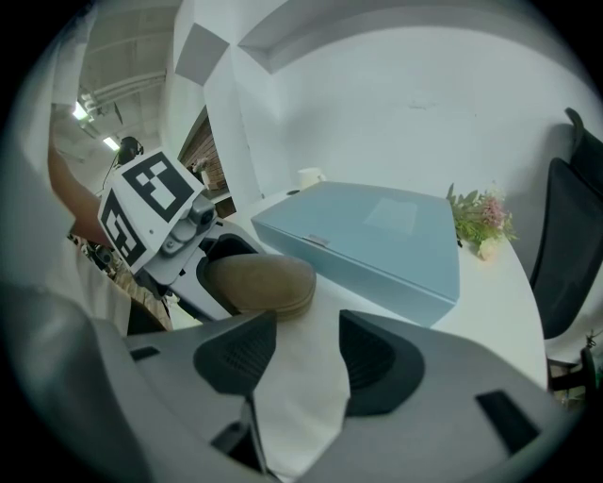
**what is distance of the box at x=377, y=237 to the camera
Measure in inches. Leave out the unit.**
6.9

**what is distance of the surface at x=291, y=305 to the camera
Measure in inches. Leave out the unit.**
5.2

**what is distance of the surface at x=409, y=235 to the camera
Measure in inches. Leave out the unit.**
6.6

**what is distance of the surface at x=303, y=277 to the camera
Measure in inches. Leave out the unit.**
5.9

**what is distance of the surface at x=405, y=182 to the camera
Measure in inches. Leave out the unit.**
16.4

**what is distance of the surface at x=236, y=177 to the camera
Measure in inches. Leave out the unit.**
28.9

